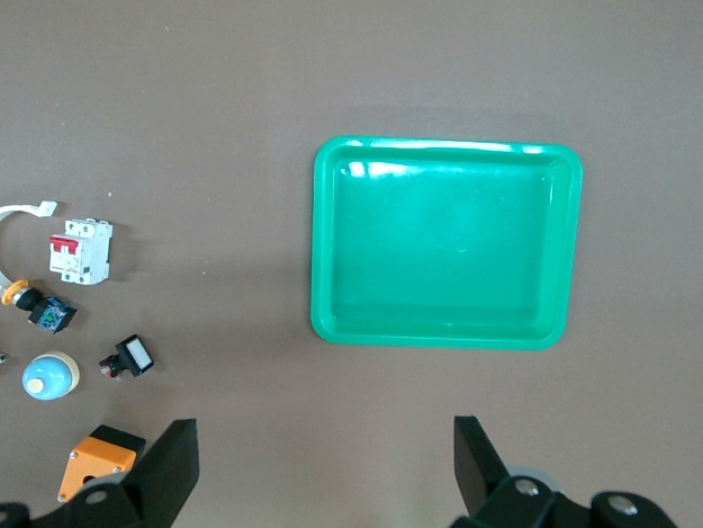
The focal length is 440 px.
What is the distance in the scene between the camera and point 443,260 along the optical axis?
57.8 centimetres

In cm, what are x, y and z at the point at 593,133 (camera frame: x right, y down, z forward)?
(31.0, -16.7, 55.1)

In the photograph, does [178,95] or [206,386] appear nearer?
[178,95]

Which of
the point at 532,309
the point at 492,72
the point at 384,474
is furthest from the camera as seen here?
the point at 384,474

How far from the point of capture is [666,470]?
0.62 metres

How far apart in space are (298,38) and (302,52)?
16 mm

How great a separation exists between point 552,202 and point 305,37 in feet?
1.24

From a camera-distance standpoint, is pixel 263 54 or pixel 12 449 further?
pixel 12 449

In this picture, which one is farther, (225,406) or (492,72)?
(225,406)

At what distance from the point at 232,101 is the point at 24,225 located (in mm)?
324

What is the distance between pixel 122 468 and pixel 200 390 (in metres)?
0.13

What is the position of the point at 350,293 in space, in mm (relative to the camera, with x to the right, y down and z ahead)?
(-1, 39, 587)

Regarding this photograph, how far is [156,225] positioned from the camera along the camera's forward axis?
1.886 feet

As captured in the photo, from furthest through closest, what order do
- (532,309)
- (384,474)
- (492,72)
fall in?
(384,474) > (532,309) > (492,72)

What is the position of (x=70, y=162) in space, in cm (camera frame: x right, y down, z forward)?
(-36.5, -13.1, 56.3)

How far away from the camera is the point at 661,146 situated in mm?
553

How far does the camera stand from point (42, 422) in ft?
2.03

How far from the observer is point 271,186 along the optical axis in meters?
0.57

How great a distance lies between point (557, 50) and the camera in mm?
537

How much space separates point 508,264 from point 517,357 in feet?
0.43

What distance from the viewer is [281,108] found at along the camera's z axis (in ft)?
1.81

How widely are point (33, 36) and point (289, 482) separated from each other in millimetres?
678

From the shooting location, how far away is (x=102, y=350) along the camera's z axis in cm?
60.2
